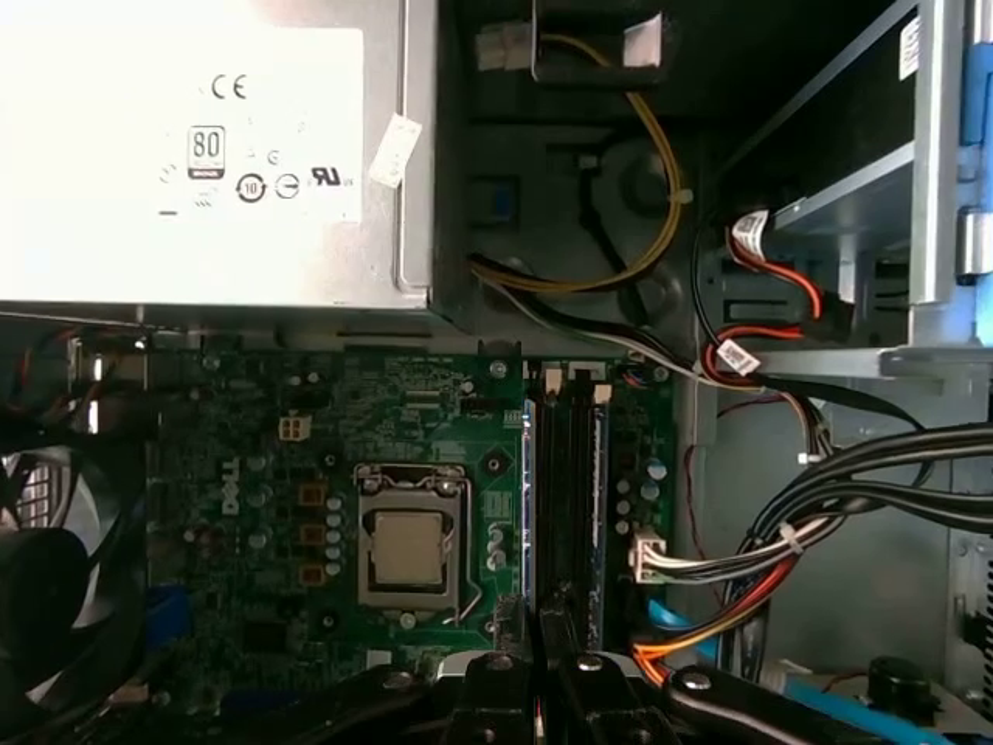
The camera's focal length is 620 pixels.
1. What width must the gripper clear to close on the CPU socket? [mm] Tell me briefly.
Best guess: 46 millimetres.
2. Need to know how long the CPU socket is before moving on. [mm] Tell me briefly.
66 millimetres, roughly.
